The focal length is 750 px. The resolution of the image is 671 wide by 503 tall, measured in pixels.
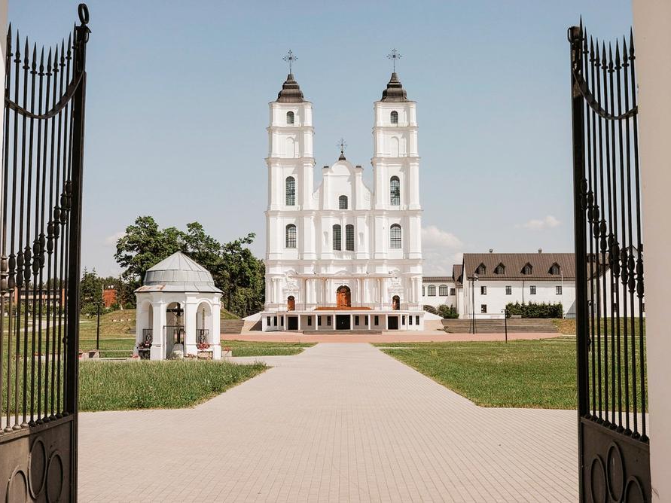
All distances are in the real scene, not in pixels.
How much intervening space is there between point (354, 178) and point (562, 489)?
6418 cm

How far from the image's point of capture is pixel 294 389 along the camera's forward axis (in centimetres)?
1718

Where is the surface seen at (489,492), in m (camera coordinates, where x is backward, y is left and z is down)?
(-7.25, -1.48, 2.32)

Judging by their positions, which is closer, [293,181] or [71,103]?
[71,103]

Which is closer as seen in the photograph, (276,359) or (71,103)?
(71,103)

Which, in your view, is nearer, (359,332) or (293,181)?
(359,332)

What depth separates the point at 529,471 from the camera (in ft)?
26.9

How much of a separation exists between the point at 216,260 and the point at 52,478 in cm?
6226

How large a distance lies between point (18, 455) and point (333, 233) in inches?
2578

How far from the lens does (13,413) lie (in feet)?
39.7

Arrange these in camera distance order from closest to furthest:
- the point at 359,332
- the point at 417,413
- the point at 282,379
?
1. the point at 417,413
2. the point at 282,379
3. the point at 359,332

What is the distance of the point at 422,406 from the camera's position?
550 inches

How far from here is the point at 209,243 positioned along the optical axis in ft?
221

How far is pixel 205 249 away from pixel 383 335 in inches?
768

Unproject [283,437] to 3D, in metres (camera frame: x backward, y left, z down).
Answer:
(-10.54, 0.73, 2.61)

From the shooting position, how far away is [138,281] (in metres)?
63.6

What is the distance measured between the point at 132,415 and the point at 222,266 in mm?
54924

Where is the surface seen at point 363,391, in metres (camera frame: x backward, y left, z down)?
(-16.82, -0.62, 3.15)

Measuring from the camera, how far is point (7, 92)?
4.78 meters

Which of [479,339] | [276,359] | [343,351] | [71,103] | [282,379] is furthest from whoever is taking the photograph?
[479,339]

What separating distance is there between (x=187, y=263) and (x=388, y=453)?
2037 centimetres

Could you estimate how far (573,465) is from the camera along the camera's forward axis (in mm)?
8535

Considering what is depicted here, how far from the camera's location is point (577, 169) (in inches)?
228
